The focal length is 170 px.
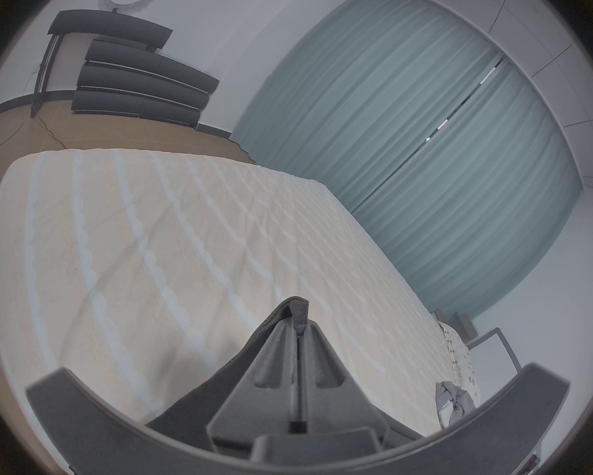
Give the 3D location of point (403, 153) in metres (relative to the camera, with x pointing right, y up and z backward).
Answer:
(0.877, 0.689, -1.152)

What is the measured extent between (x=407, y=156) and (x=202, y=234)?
153.2cm

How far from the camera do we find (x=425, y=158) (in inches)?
42.56

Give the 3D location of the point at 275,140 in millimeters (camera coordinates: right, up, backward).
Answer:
(-226, 1035, -1640)

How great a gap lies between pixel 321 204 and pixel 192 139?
141.6 cm

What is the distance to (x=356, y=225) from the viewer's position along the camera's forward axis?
103.8 cm

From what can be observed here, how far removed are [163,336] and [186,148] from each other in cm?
152.7

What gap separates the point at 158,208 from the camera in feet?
0.72

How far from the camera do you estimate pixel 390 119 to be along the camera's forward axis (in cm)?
112.2

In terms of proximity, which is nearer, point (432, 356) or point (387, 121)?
point (432, 356)

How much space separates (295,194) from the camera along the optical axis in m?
0.66

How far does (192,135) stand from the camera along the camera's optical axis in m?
1.35

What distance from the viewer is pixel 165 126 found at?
110.6cm

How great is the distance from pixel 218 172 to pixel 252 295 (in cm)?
32.2

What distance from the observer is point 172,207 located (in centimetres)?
24.2

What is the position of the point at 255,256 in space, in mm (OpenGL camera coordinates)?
(-75, -34, -302)

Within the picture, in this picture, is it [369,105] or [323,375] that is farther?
[369,105]

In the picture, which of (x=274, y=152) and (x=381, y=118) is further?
(x=274, y=152)

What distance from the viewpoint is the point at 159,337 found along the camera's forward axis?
127 millimetres

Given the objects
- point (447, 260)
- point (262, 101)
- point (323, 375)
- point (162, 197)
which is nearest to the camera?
point (323, 375)

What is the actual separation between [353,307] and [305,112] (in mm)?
1730

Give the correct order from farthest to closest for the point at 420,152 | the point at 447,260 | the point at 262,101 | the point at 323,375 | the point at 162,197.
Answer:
the point at 262,101 → the point at 447,260 → the point at 420,152 → the point at 162,197 → the point at 323,375

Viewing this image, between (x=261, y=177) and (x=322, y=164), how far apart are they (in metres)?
1.10
